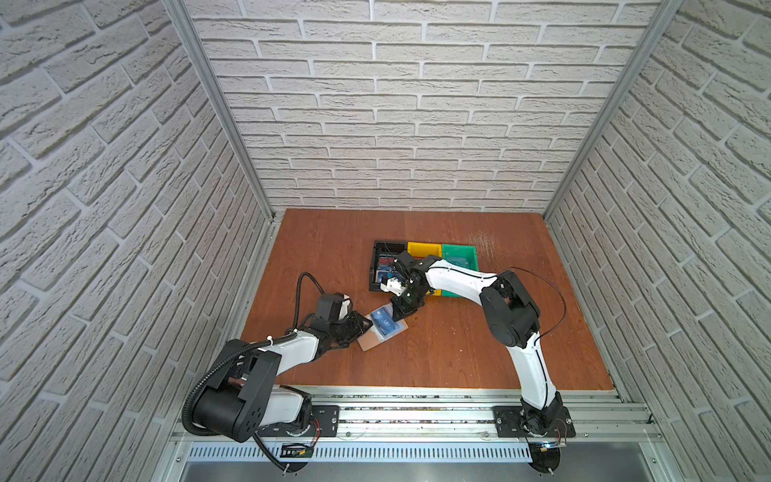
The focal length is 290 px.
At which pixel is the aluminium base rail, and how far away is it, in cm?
(364, 418), 77.0 cm
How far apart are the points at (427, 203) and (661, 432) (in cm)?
99.5
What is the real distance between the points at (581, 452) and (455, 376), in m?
0.34
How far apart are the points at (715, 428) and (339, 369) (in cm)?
87.3
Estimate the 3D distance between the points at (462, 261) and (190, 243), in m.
0.85
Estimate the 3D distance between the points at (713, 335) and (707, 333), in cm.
1.2
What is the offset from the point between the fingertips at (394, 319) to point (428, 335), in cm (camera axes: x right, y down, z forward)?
10.7, 4.3, -1.7
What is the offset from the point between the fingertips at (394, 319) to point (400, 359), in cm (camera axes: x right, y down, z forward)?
2.0, 10.0, -6.4
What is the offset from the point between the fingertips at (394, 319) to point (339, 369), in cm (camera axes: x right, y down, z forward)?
-15.9, 12.2, -8.4
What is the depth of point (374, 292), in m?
0.99
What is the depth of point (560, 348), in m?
0.89
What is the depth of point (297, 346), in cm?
57.4
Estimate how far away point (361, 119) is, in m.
0.96
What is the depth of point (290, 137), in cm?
101.4
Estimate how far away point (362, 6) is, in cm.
72.6
